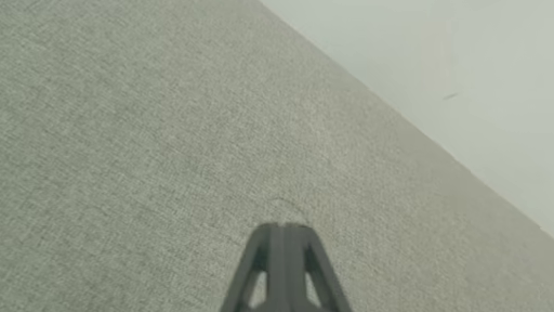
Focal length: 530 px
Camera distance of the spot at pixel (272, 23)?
40.9 cm
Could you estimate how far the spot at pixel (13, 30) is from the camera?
22.2 cm
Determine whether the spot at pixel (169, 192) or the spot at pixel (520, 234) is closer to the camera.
the spot at pixel (169, 192)
